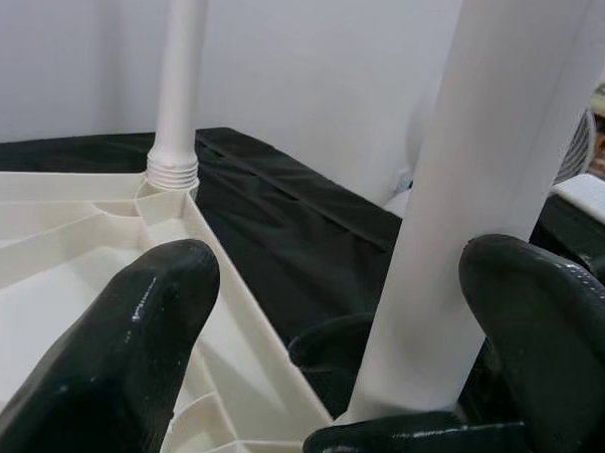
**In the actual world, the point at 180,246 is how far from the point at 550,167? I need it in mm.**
87 mm

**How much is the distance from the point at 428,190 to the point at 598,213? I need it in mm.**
69 mm

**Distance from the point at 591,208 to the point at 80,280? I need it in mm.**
308 mm

